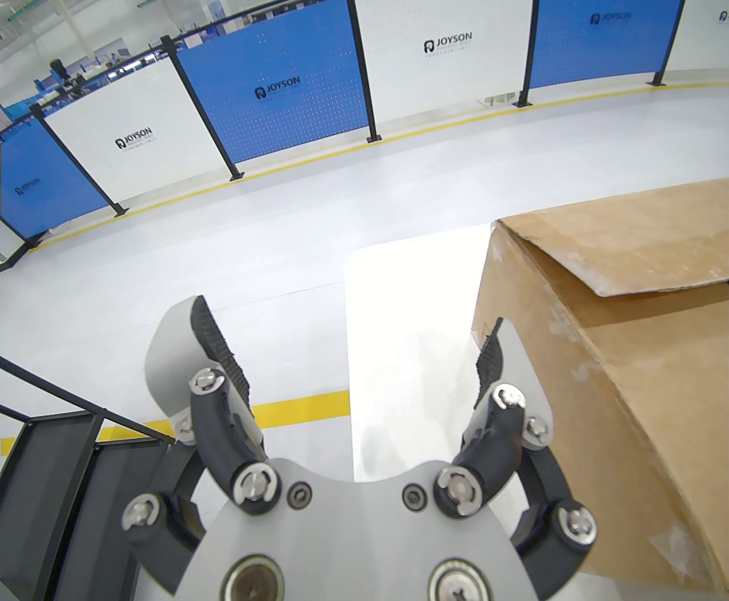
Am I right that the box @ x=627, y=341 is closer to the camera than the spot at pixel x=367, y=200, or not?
yes
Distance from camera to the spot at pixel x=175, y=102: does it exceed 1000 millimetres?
yes
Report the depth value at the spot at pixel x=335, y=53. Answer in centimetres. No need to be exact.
Roughly 215 centimetres from the viewpoint.
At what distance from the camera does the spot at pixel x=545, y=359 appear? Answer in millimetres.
186 millimetres, roughly.
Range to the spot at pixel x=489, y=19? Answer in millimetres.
Around 2051 millimetres.
